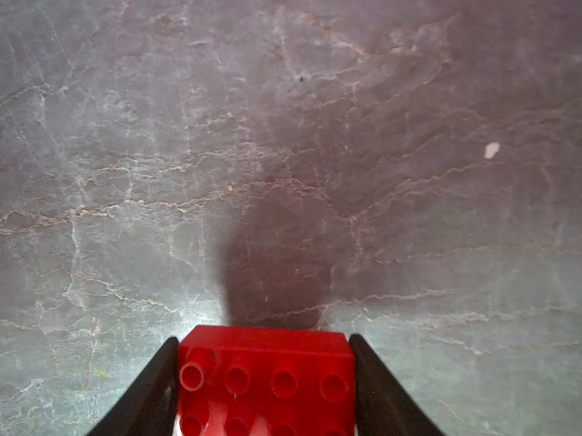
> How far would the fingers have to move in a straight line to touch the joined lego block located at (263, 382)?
1.3 cm
